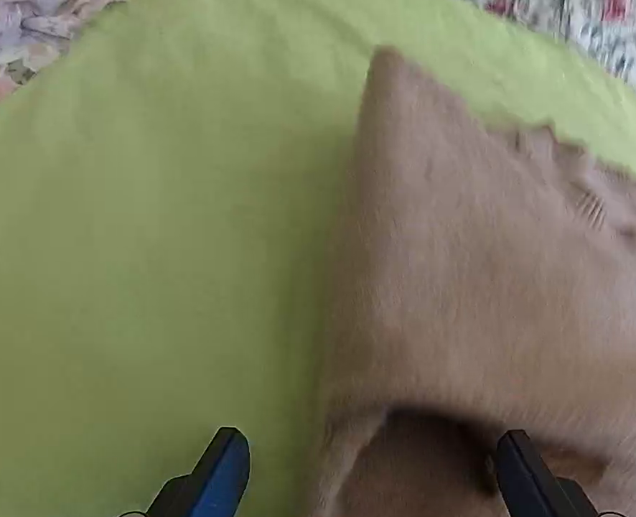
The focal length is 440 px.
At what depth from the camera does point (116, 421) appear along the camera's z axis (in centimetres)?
12.6

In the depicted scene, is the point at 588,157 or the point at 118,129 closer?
the point at 118,129

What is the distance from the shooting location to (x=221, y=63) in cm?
26.3

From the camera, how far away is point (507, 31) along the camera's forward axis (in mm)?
394

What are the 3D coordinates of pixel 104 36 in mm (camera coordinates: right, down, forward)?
(-154, -160, 261)

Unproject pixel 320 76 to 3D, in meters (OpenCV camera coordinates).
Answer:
(-0.001, -0.121, 0.278)

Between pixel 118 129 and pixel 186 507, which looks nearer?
pixel 186 507

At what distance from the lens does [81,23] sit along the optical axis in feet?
0.862

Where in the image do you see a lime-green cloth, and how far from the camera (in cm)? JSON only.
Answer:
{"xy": [57, 268], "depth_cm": 15.4}

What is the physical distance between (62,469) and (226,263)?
100mm

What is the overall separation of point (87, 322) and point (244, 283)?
0.207ft

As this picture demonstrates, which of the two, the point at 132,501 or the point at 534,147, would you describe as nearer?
the point at 132,501

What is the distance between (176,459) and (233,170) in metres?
0.136

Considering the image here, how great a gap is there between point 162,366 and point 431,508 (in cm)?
10.0

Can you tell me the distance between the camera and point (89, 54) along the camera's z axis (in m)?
0.248

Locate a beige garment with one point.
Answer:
(488, 303)

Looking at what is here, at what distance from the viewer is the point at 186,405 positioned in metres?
0.136

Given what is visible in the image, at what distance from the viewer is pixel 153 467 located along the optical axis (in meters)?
0.120

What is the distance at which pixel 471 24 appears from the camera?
379 millimetres
